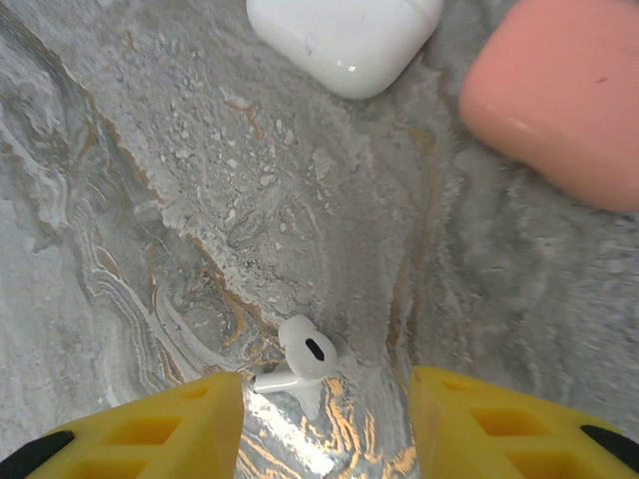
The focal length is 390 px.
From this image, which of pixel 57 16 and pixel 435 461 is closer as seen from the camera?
pixel 435 461

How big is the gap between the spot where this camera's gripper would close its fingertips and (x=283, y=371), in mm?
43

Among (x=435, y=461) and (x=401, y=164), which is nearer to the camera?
(x=435, y=461)

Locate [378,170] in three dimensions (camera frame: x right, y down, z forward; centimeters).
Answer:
(1.9, -2.3, 12.8)

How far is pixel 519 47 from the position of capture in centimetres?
9.9

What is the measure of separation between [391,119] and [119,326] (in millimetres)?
133

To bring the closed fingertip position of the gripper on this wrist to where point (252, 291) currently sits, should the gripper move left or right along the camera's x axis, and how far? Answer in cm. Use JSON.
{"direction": "left", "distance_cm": 2.6}

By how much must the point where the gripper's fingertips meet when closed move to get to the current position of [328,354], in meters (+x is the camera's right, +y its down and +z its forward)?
(0.001, 0.000, 0.027)

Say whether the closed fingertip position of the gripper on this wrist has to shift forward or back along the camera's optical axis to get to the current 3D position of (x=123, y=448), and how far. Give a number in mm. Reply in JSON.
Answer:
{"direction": "back", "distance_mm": 34}

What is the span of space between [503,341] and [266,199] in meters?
0.090

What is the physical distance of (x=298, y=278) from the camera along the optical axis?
0.135m

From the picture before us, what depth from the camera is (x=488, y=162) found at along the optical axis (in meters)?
0.118

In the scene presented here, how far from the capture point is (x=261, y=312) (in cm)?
13.9

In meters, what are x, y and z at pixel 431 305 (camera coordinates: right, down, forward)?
(0.034, 0.021, 0.122)

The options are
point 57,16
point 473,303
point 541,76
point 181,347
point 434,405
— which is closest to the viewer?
point 434,405

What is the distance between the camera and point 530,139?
0.331 ft

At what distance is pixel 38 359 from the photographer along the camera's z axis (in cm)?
17.1

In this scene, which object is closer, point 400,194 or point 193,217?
point 400,194

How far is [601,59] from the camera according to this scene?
3.64 inches

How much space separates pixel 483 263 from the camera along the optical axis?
0.117 m

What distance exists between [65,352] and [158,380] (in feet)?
0.162

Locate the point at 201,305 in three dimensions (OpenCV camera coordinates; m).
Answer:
(-0.045, 0.025, 0.146)

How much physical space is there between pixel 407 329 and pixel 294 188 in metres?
0.061

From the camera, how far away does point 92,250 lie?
16.3 centimetres

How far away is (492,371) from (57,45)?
0.219 m

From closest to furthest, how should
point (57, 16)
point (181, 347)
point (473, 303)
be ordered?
point (473, 303)
point (181, 347)
point (57, 16)

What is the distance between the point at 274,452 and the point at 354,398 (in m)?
0.036
